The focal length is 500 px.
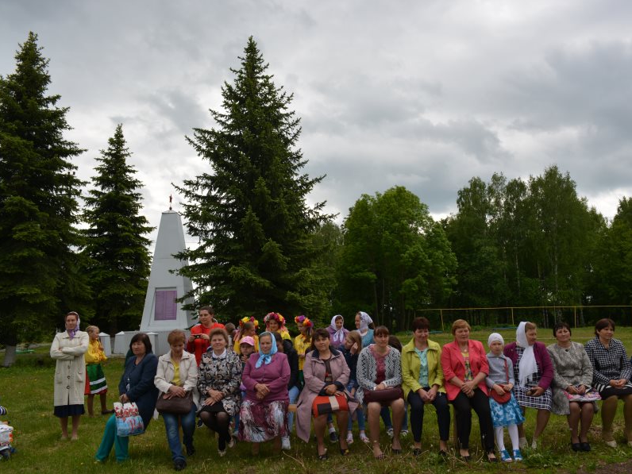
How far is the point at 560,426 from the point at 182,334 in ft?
17.1

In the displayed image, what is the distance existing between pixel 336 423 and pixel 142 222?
20614 millimetres

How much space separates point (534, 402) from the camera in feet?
18.7

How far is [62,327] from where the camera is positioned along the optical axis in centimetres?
1964

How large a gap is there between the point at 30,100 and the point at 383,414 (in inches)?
702

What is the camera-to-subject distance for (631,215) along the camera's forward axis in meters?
42.8

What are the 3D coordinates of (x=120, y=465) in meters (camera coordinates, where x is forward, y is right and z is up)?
(5.62, -2.18, -2.55)

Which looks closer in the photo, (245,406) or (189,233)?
(245,406)

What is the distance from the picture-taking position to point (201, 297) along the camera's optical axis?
16.1 m

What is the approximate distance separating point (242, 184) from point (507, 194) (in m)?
28.4

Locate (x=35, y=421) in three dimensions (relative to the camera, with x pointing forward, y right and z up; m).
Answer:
(8.42, -4.70, -3.08)

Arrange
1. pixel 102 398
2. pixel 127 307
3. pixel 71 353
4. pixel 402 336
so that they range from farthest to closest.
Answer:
pixel 402 336 > pixel 127 307 > pixel 102 398 > pixel 71 353

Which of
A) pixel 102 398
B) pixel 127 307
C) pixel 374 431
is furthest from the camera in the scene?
pixel 127 307

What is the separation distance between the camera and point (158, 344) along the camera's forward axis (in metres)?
19.2

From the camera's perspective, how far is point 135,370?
6029mm

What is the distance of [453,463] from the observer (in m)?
5.21

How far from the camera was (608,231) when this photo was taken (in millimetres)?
41218

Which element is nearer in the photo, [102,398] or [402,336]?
[102,398]

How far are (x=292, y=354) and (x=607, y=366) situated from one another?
395 centimetres

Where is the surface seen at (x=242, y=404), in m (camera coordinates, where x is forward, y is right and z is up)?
(5.96, -0.87, -1.98)

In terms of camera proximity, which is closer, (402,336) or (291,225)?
(291,225)

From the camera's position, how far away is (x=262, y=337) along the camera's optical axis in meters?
6.07

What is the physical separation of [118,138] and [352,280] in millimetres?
19829
